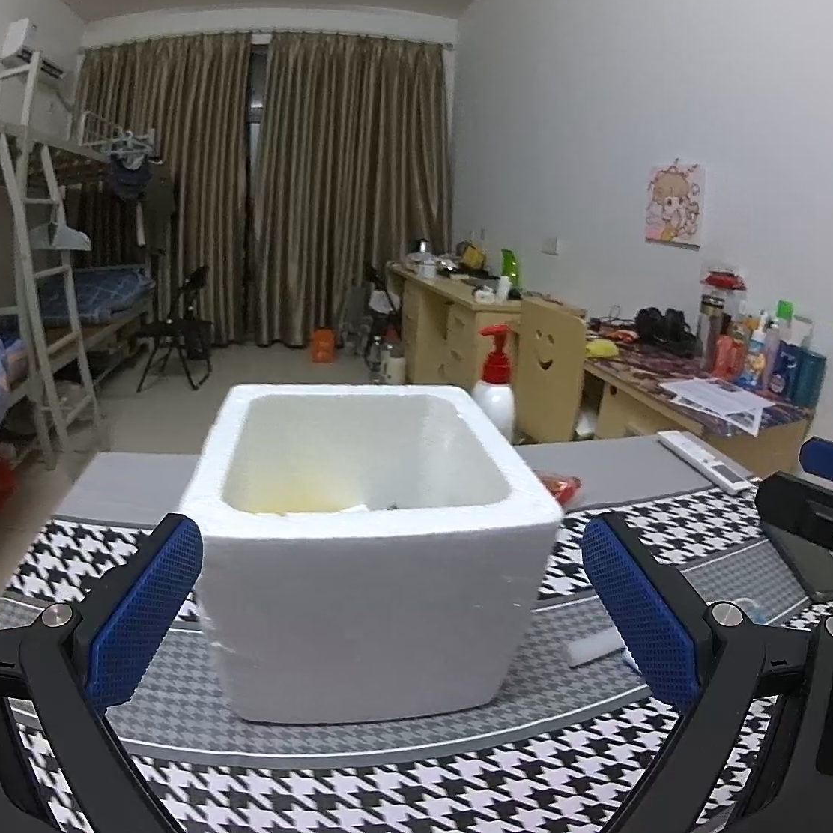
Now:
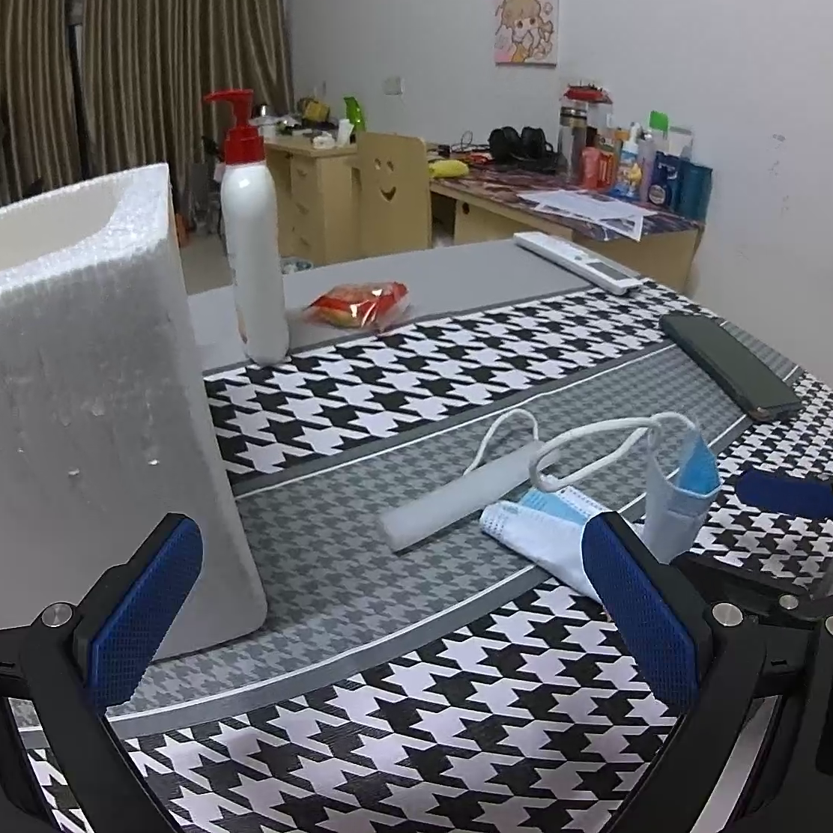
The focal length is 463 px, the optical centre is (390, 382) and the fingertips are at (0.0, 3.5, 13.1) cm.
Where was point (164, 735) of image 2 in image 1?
[416, 762]
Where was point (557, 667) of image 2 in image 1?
[656, 741]
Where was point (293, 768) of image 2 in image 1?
[500, 783]
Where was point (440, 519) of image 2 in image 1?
[598, 651]
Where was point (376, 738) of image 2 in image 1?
[551, 769]
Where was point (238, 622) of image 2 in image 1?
[482, 696]
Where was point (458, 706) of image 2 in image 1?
[599, 756]
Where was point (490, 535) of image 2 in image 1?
[627, 663]
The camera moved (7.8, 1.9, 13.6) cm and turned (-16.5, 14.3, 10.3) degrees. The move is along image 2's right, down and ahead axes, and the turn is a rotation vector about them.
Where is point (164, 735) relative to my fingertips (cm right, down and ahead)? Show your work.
In image 1: (416, 762)
Lens distortion: too large to triangulate
Estimated depth ~ 12.4 cm
Right of the camera ~ -8.8 cm
Down from the camera ~ 13.7 cm
Offset = (right, down, depth) - fingertips = (-8.8, 13.7, 12.4) - (0.0, 3.5, 13.1) = (-8.8, 10.2, -0.7) cm
Between the fingers? no
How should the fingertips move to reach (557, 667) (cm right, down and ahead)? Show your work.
In image 1: (656, 741)
Lens distortion: too large to triangulate
Estimated depth ~ 15.5 cm
Right of the camera ~ 6.9 cm
Down from the camera ~ 11.7 cm
Offset = (right, down, depth) - fingertips = (6.9, 11.7, 15.5) - (0.0, 3.5, 13.1) = (6.9, 8.2, 2.4) cm
Between the fingers? no
